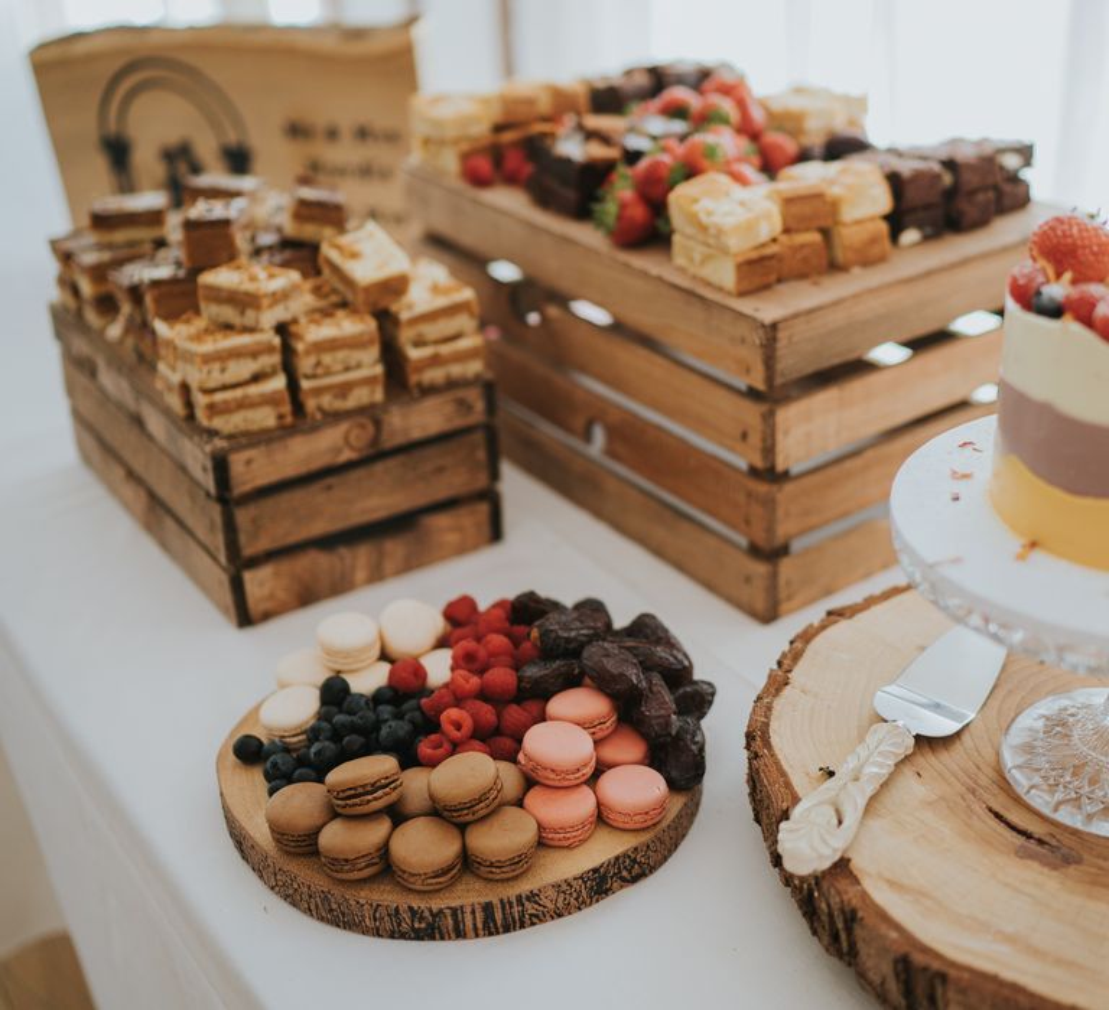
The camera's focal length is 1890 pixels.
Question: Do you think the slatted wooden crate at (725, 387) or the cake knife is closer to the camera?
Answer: cake knife

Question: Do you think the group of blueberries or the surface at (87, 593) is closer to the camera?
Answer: group of blueberries

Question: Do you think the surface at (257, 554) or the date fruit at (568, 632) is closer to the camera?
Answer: date fruit at (568, 632)

